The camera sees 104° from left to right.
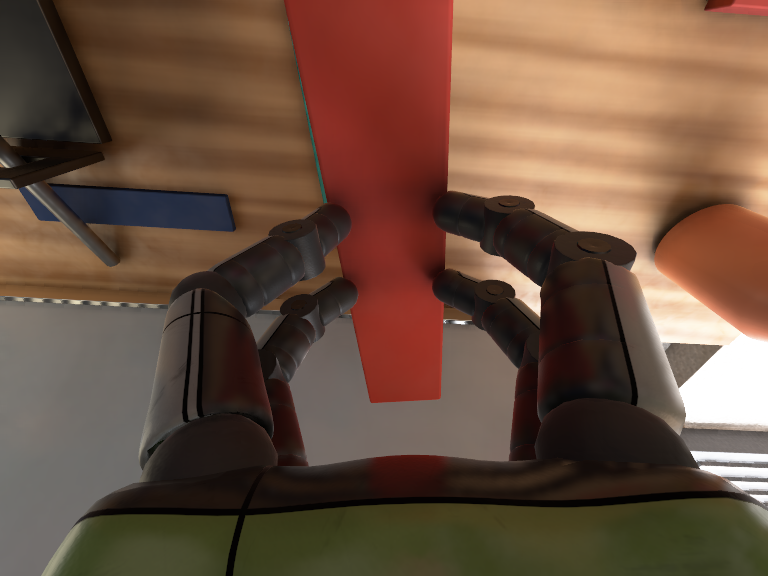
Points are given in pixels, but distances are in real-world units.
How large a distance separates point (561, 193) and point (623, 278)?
0.388 metres

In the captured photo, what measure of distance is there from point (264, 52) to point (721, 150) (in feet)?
1.725

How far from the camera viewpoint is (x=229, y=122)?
0.345 metres

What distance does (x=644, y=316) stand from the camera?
0.185 feet

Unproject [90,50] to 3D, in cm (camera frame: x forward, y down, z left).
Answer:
(30.8, -24.1, 29.8)

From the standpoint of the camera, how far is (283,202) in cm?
39.9

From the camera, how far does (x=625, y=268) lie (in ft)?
0.224

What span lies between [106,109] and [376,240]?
16.07 inches

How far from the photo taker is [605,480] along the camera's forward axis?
0.033 m

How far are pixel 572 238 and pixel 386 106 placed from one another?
0.074 metres

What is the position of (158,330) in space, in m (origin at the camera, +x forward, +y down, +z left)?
(0.432, 0.061, 0.321)

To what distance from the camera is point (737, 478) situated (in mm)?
937

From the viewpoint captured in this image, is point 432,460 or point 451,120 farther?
point 451,120

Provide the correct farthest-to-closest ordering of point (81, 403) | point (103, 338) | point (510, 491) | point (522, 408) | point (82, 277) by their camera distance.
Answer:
1. point (82, 277)
2. point (103, 338)
3. point (81, 403)
4. point (522, 408)
5. point (510, 491)

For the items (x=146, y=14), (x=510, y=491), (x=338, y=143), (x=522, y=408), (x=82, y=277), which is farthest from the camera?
(x=82, y=277)

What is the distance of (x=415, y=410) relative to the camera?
355 mm

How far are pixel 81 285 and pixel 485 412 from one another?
2.077ft

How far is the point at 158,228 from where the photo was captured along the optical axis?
42.3 cm

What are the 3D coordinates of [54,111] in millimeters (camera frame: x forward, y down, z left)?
(324, -189, 352)

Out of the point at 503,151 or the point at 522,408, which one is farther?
the point at 503,151

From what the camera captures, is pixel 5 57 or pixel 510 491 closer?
pixel 510 491

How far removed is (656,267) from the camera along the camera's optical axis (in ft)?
1.442

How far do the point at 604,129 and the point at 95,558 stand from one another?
0.469 meters
